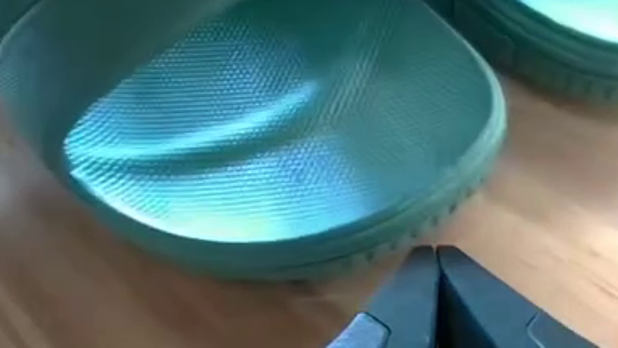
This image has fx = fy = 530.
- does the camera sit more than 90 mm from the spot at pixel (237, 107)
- Yes.
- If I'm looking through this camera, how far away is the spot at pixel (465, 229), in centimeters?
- ~12.9 cm.
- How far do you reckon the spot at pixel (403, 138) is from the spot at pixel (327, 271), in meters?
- ~0.037 m.
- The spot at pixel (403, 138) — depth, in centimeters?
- ~12.1 cm.
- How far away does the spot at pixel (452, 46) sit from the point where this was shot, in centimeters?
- ~12.9 cm.
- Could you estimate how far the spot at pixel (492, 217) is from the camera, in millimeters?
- ~129 mm.
